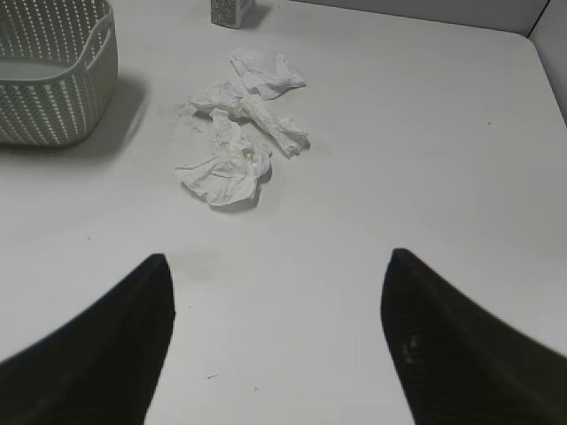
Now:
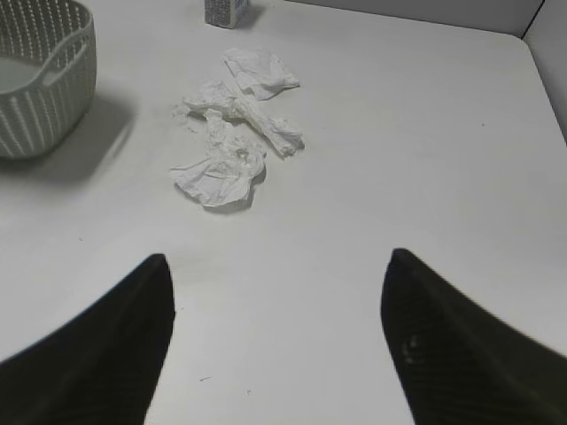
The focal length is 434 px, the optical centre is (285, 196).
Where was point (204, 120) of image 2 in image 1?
[210, 120]
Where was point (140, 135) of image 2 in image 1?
[147, 135]
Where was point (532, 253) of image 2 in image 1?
[538, 253]
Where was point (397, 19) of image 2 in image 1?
[402, 18]
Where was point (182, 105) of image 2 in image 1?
[188, 105]
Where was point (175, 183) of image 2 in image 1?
[182, 182]
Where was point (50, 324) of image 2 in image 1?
[59, 321]
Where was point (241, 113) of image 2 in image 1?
[247, 113]
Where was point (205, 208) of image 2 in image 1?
[211, 207]
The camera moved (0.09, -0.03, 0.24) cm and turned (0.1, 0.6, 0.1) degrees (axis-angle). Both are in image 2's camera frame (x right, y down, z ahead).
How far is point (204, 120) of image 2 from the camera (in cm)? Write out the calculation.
Same point in image 1: (210, 120)
Lens distortion: small
Corrected for the turn = (210, 120) rotated by (-0.1, -0.6, -0.1) degrees = (205, 121)
Shift in x = 205 − 204 = 1 px, too small to triangulate
Estimated depth ≈ 47.3 cm
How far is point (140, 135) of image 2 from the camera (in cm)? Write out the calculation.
Same point in image 1: (147, 135)
Lens distortion: small
Corrected for the turn = (147, 135) rotated by (-0.1, -0.6, -0.1) degrees = (142, 136)
Shift in x = 142 − 140 = 2 px, too small to triangulate
Estimated depth ≈ 45.6 cm
